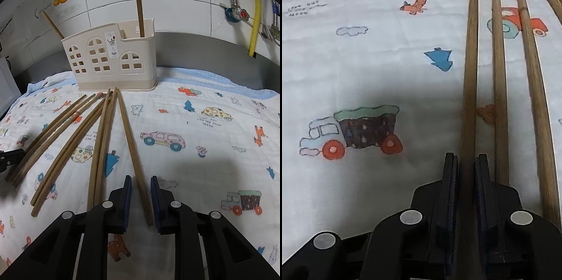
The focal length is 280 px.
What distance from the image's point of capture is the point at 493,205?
90 mm

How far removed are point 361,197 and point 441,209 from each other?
0.047 meters

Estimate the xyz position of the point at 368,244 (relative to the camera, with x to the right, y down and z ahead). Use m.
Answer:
(-0.016, 0.031, 0.076)

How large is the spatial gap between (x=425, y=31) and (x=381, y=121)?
0.234 ft

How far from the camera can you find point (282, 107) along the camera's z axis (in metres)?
0.144

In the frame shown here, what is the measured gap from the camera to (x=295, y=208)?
0.121 meters

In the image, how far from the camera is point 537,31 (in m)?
0.174

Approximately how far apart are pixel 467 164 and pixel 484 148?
0.012 metres

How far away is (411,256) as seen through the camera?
7.6 centimetres

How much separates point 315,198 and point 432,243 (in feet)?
0.221

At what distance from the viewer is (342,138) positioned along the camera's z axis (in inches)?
5.40

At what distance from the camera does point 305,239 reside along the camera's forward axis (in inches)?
4.49

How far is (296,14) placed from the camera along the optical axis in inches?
7.12

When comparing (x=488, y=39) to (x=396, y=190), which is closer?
(x=396, y=190)

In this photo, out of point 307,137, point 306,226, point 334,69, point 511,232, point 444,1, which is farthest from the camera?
point 444,1

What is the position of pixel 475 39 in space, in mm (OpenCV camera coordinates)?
(34, -64, 167)

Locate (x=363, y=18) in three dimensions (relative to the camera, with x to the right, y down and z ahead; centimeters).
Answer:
(-4.3, -8.1, 17.7)

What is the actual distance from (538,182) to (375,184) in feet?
0.251

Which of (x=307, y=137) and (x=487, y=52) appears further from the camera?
(x=487, y=52)

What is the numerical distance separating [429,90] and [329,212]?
0.082 metres

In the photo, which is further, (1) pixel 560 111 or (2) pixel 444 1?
(2) pixel 444 1

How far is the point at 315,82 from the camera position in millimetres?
153

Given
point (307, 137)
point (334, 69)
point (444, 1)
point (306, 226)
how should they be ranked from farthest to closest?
1. point (444, 1)
2. point (334, 69)
3. point (307, 137)
4. point (306, 226)
